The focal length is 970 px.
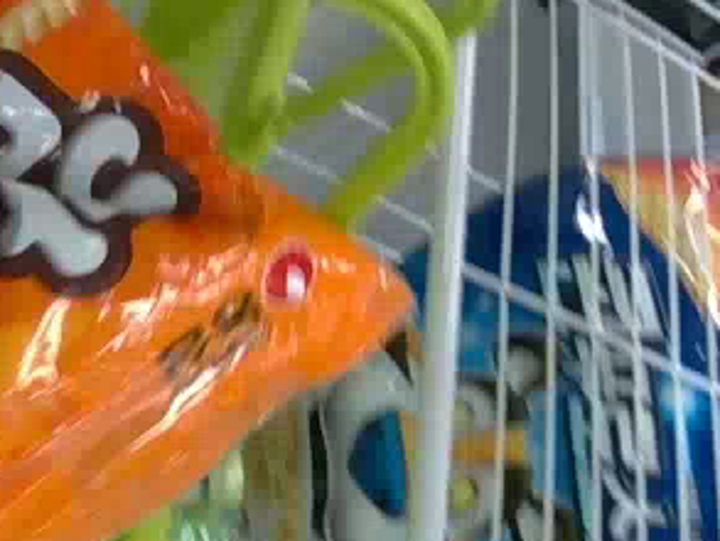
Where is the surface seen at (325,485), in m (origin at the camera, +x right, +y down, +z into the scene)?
(-0.020, 0.114, 0.532)

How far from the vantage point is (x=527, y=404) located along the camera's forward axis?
489 millimetres

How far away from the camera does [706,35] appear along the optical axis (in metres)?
2.42

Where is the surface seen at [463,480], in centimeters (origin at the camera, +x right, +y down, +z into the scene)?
(4.8, 10.0, 49.1)

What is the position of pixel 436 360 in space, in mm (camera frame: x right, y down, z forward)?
(24, 30, 339)

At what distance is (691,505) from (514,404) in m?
0.09

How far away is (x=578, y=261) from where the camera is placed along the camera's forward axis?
490 mm

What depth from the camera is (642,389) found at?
0.47 m

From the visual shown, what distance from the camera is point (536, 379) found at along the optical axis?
49.2cm

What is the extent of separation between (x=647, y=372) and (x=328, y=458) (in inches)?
6.68

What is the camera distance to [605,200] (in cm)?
49.9

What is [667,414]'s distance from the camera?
1.531ft

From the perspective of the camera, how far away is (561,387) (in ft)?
1.59

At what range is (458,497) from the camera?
0.49 metres
